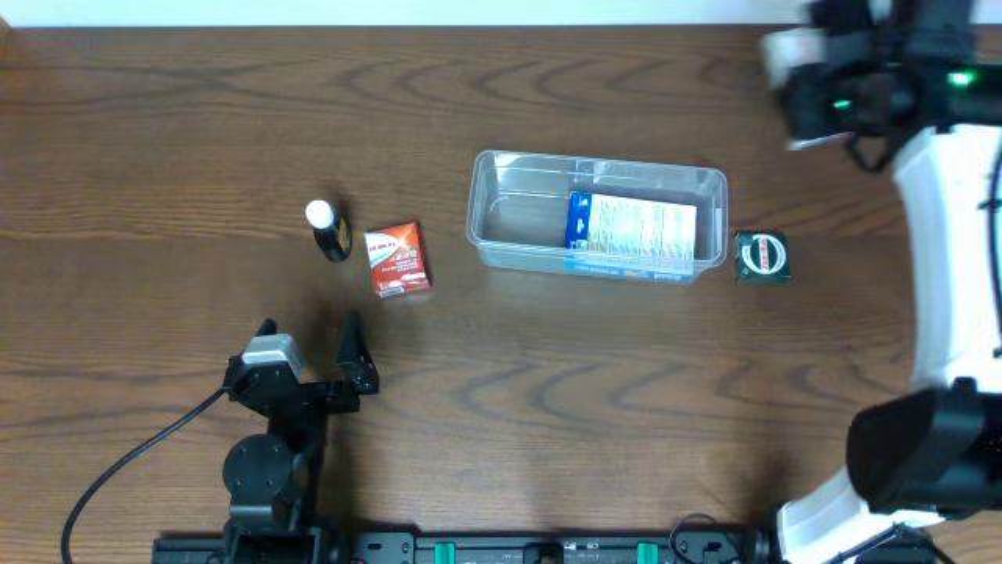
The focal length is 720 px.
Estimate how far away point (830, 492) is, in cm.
59.9
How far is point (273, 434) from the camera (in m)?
0.604
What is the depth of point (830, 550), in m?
0.619
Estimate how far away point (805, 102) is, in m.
0.663
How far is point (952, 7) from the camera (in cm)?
52.7
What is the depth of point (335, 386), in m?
0.686
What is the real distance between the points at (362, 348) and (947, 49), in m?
0.578
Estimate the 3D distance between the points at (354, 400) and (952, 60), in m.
0.597
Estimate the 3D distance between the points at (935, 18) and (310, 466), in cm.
63.9
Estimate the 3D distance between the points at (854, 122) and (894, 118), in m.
0.120
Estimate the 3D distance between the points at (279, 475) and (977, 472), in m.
0.509
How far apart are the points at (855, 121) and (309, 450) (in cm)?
57.4
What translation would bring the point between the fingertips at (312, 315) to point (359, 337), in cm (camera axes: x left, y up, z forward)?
-5.3, -2.2, -1.5
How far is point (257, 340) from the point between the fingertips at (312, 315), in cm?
6.1
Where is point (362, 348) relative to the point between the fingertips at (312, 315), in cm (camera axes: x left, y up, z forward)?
-5.7, -3.4, -1.6
